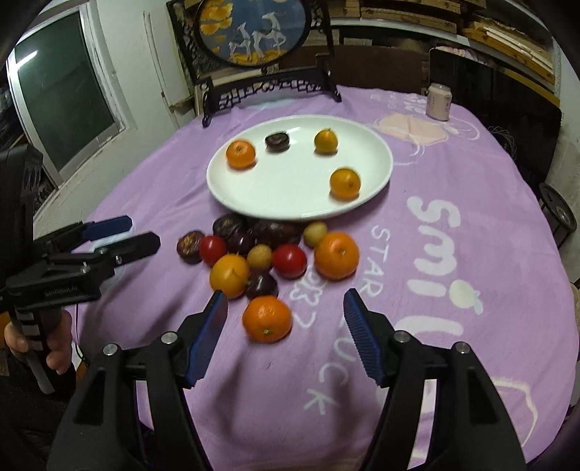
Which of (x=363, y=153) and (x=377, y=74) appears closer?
(x=363, y=153)

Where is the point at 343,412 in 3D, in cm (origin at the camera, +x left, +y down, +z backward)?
(-4.1, 12.7, -12.0)

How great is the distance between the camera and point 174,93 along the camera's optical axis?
115.9 centimetres

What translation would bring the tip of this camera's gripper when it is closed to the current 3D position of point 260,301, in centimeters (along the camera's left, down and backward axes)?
(2.1, 1.2, -3.3)

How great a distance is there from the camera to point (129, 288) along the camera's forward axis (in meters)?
0.218

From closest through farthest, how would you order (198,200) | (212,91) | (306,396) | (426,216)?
(306,396)
(426,216)
(198,200)
(212,91)

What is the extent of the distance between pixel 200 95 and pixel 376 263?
160.8 centimetres

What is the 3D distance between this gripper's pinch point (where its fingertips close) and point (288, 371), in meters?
0.070

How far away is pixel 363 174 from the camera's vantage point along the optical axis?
27.6 cm

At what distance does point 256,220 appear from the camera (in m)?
0.233

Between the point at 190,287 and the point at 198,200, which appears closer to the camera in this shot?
the point at 190,287

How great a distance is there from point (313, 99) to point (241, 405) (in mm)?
682

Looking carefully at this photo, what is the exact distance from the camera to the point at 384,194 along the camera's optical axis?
0.259 metres

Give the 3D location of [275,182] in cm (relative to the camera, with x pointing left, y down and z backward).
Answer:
(1.5, -7.3, -29.2)

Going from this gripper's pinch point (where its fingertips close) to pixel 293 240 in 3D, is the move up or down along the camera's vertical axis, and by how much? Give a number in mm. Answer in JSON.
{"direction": "up", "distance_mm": 33}

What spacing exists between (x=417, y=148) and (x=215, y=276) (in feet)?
1.213

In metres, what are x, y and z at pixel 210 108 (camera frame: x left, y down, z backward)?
(0.223, -0.376, -0.545)

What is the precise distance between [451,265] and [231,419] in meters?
0.243

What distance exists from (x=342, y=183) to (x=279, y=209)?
0.255 feet

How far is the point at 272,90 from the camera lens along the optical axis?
0.546m

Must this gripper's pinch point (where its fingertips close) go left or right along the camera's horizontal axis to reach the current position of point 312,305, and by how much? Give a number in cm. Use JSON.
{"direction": "right", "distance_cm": 2.1}

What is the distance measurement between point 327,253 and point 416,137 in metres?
0.335

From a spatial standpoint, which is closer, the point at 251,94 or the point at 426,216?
the point at 426,216

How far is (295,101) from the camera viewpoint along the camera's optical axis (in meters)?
0.553

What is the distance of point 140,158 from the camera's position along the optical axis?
1131 mm

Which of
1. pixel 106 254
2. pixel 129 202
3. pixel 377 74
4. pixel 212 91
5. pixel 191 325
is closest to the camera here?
pixel 191 325

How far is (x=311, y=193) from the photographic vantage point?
0.268m
